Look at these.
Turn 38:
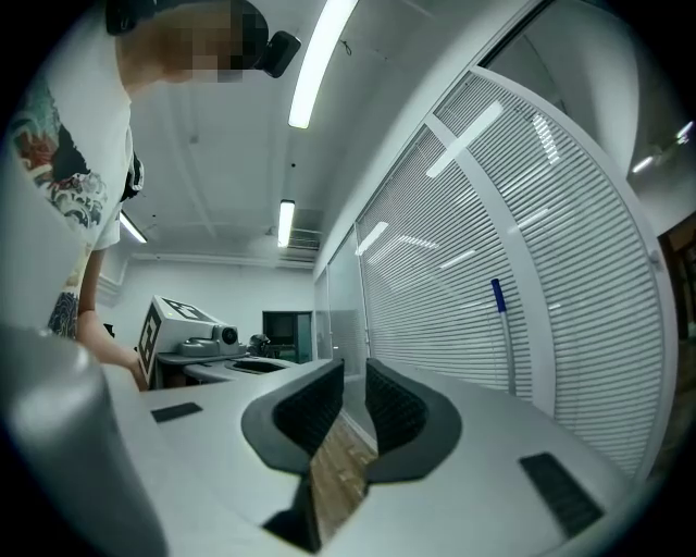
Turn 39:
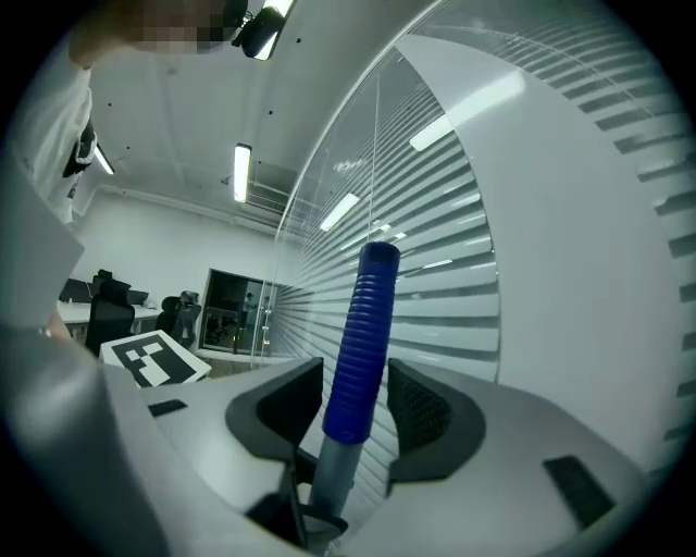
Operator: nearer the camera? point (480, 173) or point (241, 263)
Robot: Point (480, 173).
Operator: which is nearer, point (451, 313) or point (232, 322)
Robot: Point (451, 313).
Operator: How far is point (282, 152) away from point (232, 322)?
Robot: 375 cm.
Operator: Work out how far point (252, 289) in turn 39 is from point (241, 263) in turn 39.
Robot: 67 cm.
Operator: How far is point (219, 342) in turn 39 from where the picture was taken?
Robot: 310 cm.
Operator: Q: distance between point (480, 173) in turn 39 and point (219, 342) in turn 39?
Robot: 467 cm.
